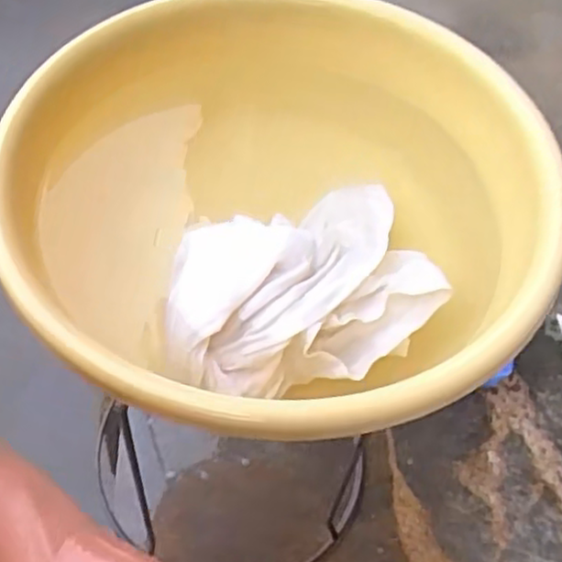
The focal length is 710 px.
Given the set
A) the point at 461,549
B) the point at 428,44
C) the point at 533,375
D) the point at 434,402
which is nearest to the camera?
the point at 434,402

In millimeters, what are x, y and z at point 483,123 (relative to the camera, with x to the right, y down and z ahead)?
(156, -122, 562)

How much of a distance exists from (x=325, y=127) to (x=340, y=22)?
9.5 cm

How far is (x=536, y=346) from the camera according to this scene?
42.35 inches

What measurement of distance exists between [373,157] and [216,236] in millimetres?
200

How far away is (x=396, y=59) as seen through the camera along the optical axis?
1.901ft

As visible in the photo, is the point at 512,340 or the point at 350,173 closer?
the point at 512,340

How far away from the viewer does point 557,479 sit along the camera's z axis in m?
0.962

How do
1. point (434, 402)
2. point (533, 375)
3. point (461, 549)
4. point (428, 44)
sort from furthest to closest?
point (533, 375), point (461, 549), point (428, 44), point (434, 402)

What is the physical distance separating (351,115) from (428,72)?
0.078 metres

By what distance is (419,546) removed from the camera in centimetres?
89.5

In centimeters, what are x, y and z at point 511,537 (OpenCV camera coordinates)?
(28.5, 31.9, 91.2)

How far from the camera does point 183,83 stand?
2.027 ft

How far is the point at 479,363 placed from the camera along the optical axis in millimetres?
401

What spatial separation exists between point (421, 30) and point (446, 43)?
22 mm

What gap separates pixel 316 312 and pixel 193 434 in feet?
1.735

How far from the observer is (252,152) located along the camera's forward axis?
656 millimetres

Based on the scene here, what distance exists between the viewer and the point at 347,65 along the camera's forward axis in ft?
1.956

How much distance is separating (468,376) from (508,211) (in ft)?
0.650

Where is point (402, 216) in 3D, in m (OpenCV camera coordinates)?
(0.104, -0.056, 0.627)

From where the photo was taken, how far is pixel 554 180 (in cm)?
53.1

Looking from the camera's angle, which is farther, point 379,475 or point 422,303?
point 379,475
